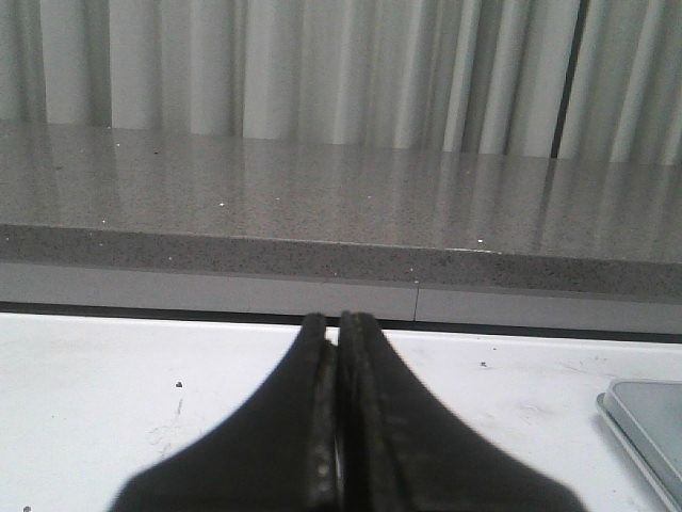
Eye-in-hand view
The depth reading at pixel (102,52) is 107.1 centimeters.
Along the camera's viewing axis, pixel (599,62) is 109.8 centimeters out.
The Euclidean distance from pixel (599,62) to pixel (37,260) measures 108.6 centimeters.
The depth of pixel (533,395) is 46.4 centimeters.
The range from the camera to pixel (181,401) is 42.1 centimeters.
